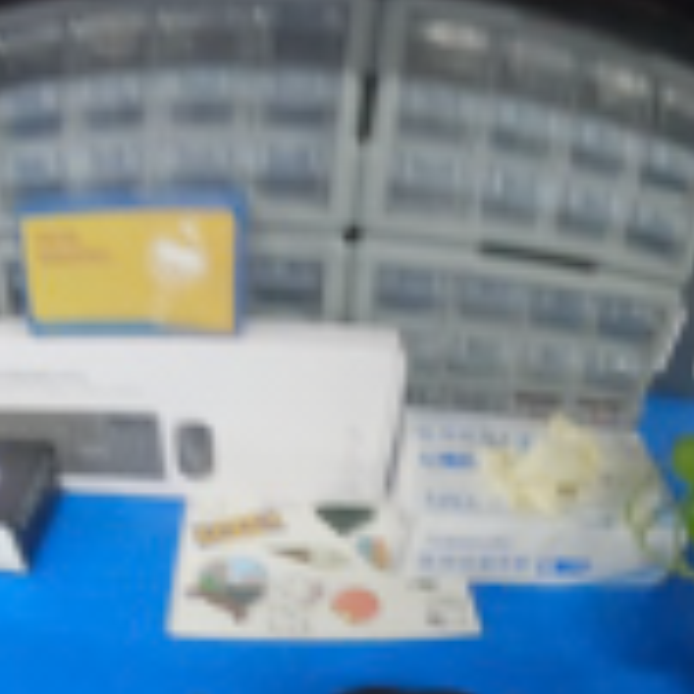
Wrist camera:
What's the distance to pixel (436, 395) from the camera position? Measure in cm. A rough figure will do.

It's about 51 cm away.

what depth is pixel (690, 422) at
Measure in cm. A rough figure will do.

Pixel (690, 422) sits about 67 cm away.

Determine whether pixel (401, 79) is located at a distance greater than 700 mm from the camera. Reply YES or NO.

NO

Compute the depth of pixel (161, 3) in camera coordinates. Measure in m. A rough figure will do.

Somewhere near 0.34 m.

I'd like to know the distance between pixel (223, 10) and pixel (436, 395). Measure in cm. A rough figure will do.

My estimate is 35 cm.

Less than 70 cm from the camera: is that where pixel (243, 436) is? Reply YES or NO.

YES

